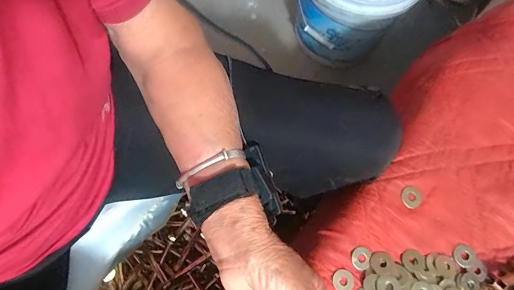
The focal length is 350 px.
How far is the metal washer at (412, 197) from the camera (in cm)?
36.6
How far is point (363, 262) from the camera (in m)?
0.345
